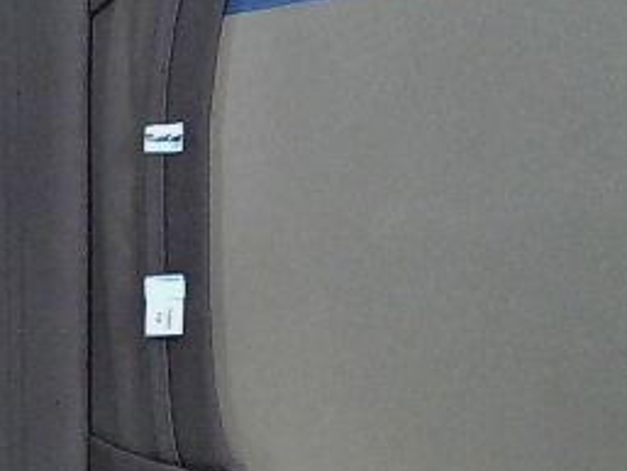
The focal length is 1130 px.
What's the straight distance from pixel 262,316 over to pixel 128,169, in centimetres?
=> 6.8 cm
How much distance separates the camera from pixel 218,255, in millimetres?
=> Roughly 349 mm from the viewpoint.
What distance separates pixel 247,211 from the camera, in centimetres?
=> Pixel 247,211 sits about 34.8 cm away.
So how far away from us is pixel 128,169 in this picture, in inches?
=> It's roughly 14.3 in from the lens.
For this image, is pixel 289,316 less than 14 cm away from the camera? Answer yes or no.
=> no
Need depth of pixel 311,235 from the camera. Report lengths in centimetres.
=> Its depth is about 33.9 cm.
